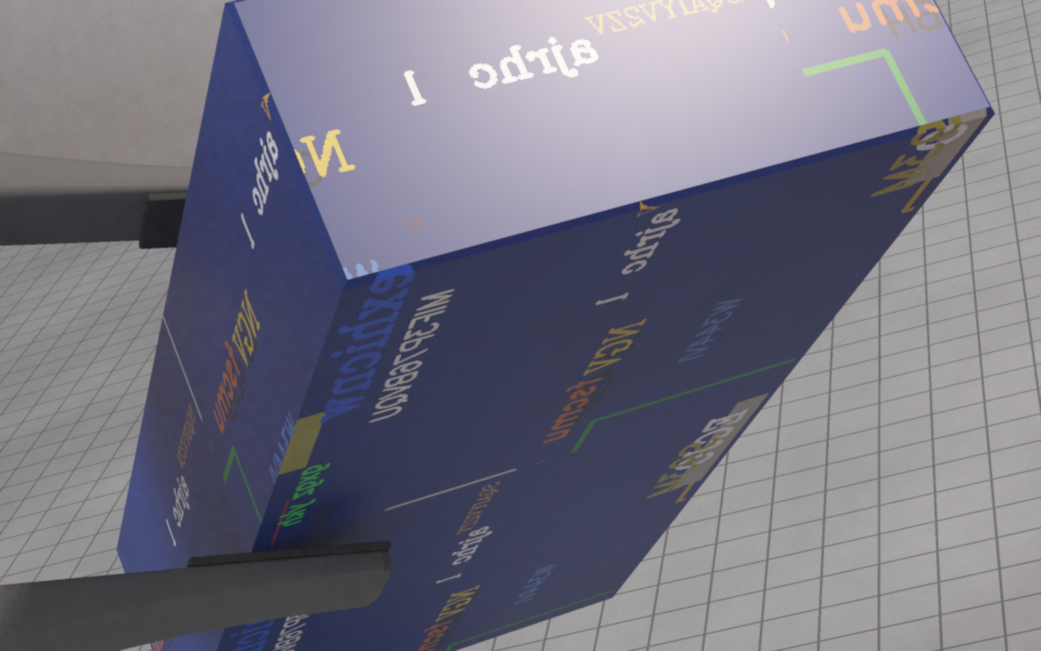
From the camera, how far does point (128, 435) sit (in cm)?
73.7

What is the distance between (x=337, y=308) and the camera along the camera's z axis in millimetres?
266

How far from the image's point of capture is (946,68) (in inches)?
11.59

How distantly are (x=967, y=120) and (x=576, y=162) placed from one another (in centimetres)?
5.4

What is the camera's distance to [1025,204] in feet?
2.154

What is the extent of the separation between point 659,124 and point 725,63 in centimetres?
1.3

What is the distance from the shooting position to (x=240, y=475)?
1.088 ft

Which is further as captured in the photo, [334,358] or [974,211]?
[974,211]

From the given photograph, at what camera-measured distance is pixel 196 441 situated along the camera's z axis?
1.156ft

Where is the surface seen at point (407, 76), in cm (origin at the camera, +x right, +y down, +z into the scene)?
(-1.4, -3.0, 27.5)

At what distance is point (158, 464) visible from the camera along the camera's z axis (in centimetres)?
38.3

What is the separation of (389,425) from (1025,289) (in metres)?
0.332

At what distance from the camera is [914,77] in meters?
0.293

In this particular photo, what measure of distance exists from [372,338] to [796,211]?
59mm

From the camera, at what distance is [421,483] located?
341 millimetres

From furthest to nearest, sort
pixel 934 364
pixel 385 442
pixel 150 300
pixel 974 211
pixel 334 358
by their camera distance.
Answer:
pixel 150 300 > pixel 974 211 > pixel 934 364 > pixel 385 442 > pixel 334 358

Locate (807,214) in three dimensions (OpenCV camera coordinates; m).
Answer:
(0.038, -0.015, 0.301)

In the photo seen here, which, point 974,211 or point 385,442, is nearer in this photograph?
point 385,442

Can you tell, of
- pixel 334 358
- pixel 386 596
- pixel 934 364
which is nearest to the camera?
pixel 334 358

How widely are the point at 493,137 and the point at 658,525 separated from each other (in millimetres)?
161

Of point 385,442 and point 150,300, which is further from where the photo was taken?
point 150,300

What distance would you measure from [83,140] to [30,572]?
0.523m

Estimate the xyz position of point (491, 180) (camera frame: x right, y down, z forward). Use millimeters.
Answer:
(-3, -17, 272)
